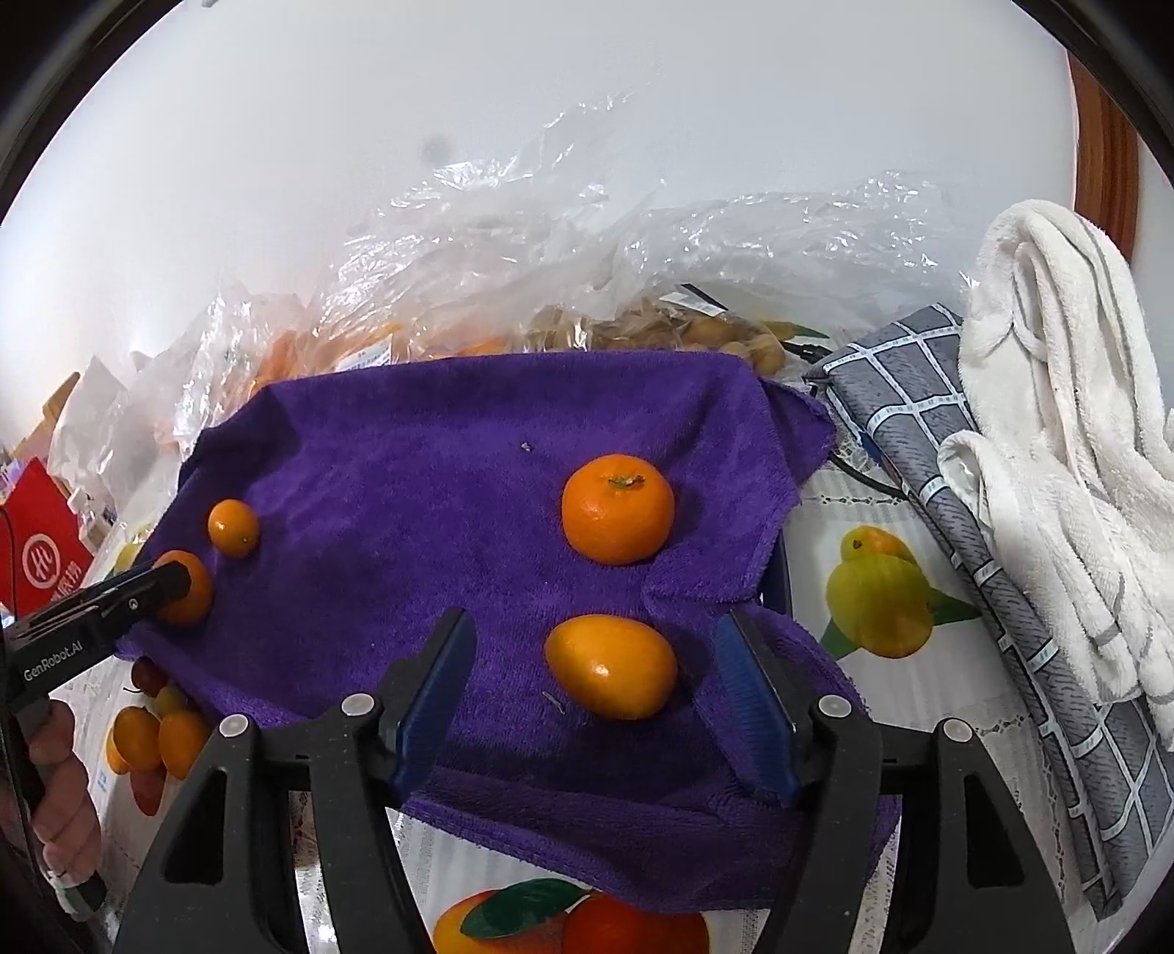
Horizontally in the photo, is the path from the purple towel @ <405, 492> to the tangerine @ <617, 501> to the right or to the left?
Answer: right
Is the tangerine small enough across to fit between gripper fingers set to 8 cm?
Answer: yes
